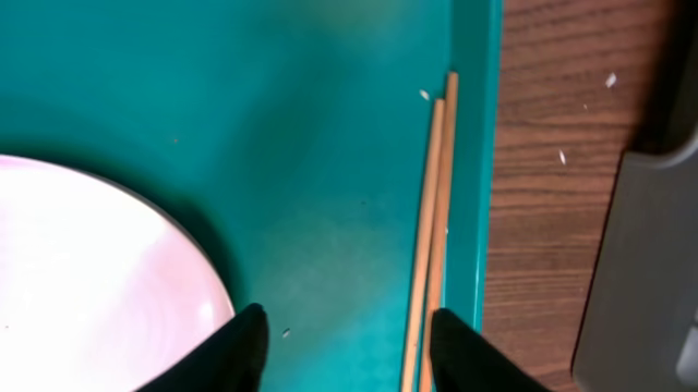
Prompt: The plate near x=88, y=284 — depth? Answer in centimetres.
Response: 17.9 centimetres, roughly.

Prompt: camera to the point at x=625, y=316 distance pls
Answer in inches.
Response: 7.4 inches or so.

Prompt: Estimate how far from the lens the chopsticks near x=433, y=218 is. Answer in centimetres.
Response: That's 18.2 centimetres.

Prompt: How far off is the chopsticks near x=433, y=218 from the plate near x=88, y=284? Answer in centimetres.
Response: Roughly 17.9 centimetres in a straight line.

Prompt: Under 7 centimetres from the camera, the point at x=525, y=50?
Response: No

